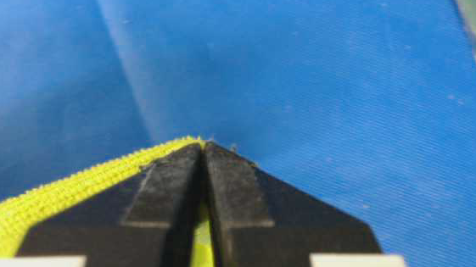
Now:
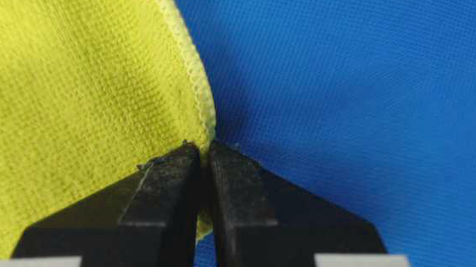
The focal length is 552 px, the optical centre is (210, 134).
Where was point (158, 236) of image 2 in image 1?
on the gripper
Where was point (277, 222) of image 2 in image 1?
on the gripper
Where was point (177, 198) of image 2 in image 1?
on the gripper
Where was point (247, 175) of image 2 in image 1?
on the gripper
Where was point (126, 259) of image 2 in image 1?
on the gripper
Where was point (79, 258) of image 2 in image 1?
on the gripper
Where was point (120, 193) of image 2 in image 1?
on the gripper
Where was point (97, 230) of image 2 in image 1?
on the gripper
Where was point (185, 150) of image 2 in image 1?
on the gripper
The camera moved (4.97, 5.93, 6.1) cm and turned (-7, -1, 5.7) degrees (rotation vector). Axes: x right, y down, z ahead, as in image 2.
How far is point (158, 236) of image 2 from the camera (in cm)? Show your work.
Match in image 1: it moves with the camera, so can't triangulate
Depth by eye ≈ 8.3 cm
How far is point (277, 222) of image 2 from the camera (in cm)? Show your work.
Match in image 1: it moves with the camera, so can't triangulate
Depth by eye ≈ 9.0 cm
